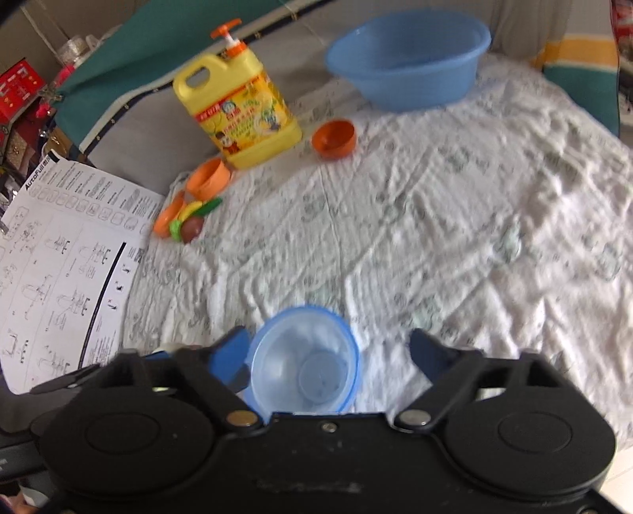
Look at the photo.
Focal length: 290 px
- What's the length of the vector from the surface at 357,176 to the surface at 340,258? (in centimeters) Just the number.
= 12.6
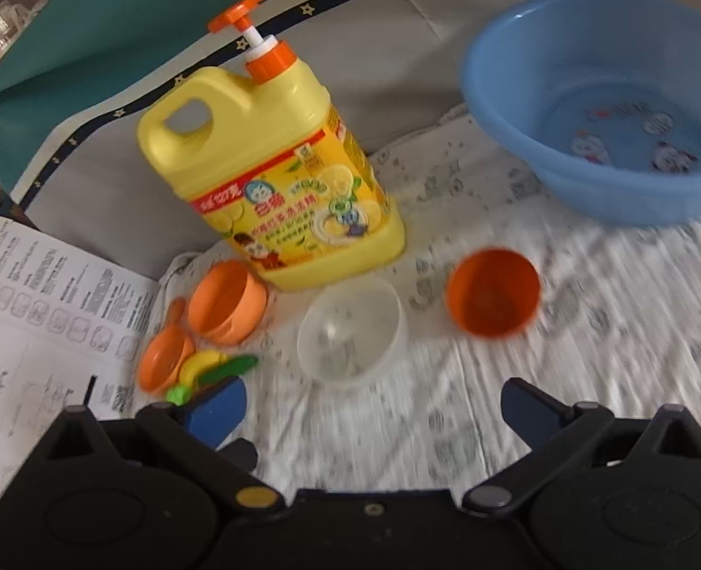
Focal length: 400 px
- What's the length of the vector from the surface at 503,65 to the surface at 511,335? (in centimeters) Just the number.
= 24.1
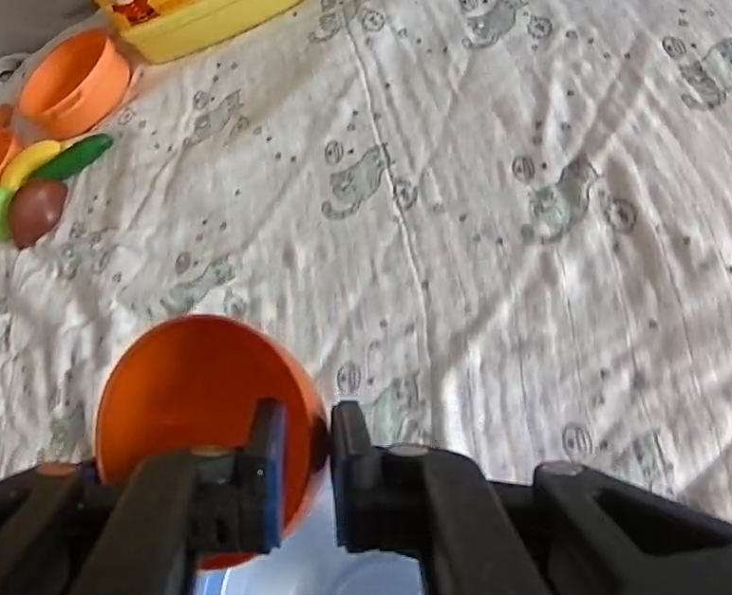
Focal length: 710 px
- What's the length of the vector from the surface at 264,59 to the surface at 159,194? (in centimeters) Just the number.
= 11.4
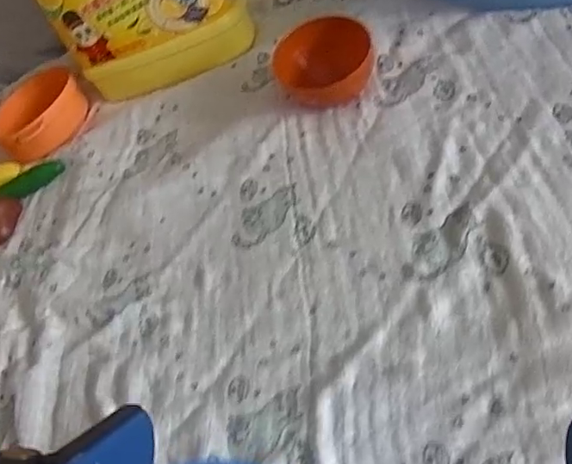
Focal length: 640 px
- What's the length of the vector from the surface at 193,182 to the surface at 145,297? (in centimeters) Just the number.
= 8.6
